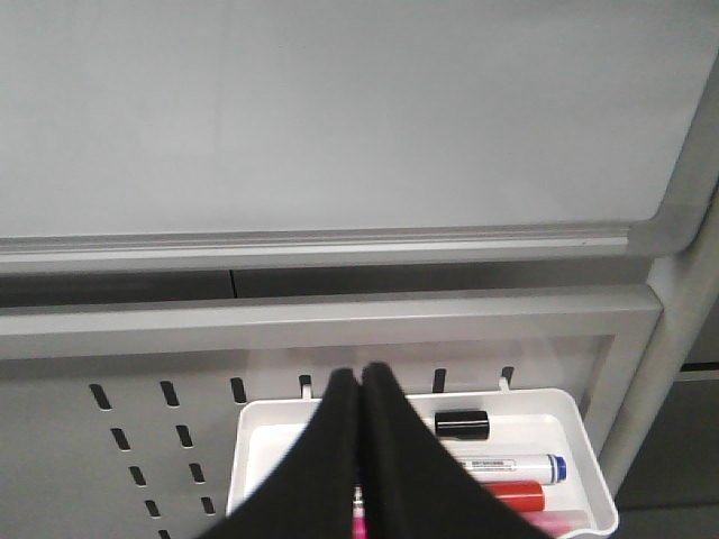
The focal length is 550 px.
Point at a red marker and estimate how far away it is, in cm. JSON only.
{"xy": [519, 494], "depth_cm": 29.8}
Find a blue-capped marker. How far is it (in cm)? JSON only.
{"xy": [516, 463], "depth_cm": 31.3}
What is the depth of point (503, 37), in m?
0.217
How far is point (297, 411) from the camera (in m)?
0.337
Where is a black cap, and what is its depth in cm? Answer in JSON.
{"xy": [461, 425], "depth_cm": 33.3}
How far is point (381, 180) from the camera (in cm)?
25.5
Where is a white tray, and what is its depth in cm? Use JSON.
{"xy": [261, 444], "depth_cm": 32.4}
